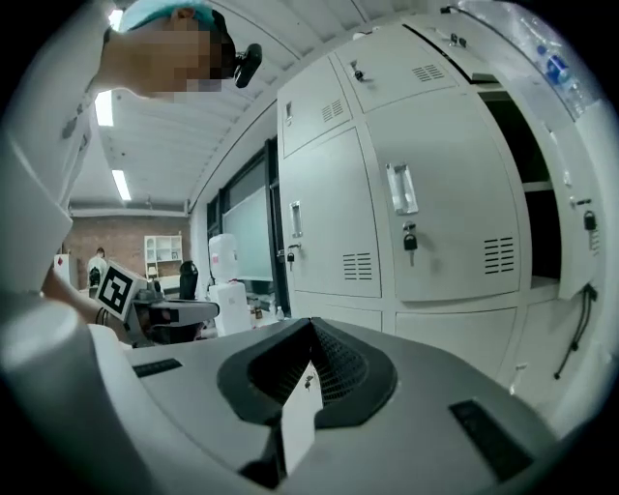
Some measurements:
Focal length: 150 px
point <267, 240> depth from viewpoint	1.76 m
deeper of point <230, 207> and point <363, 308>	Point <230, 207>
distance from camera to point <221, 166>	2.01 m
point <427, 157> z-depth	0.21 m
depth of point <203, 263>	3.03 m
